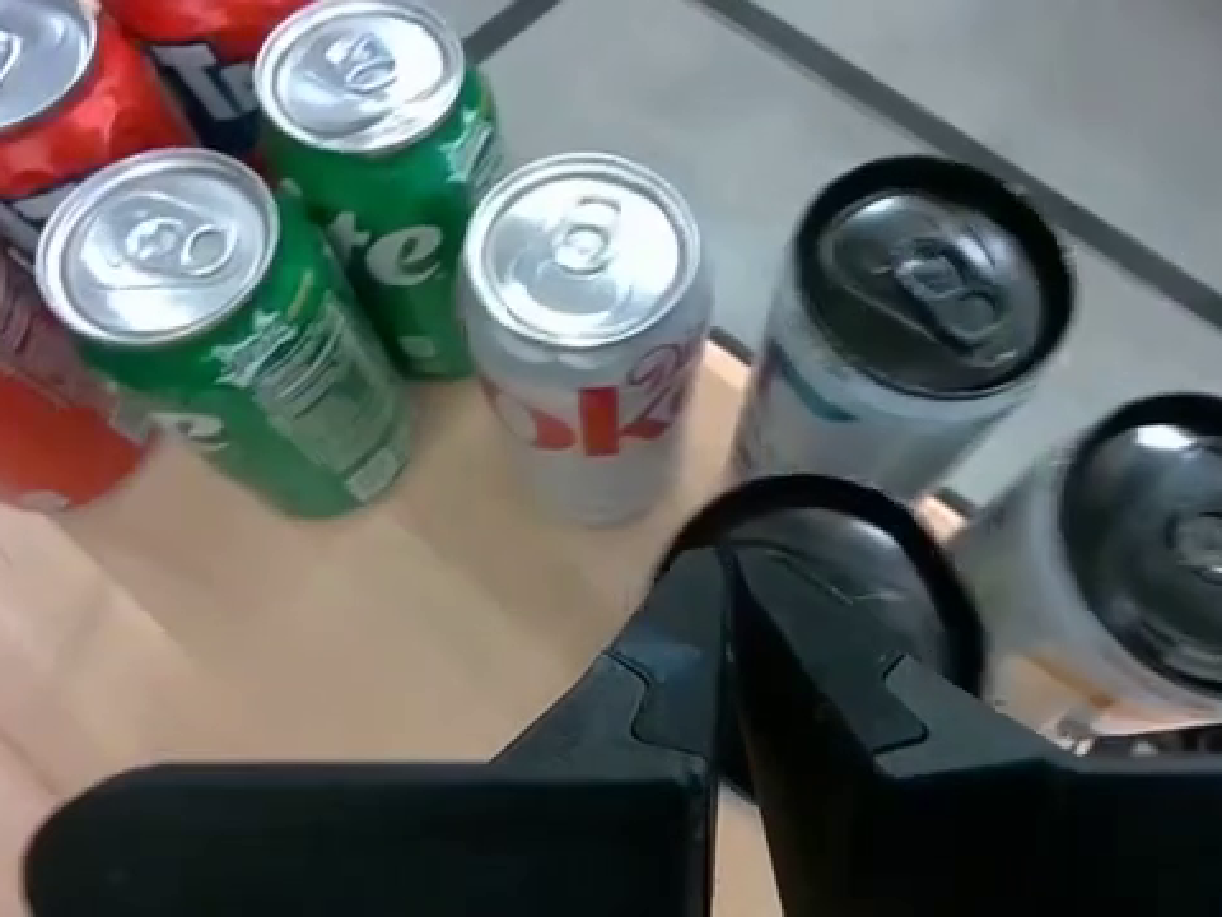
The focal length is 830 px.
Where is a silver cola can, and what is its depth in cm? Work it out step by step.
Position in the image: (586, 301)
Edges: (479, 366), (709, 309)
Size in pixels = sqrt((709 - 479)**2 + (366 - 309)**2) = 237 px
Physical size ~ 5.7 cm
Distance = focal length * physical size / size in pixels = 830 * 5.7 / 237 = 20.0 cm
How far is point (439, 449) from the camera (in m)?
0.300
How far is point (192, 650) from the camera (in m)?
0.275
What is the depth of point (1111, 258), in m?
1.522
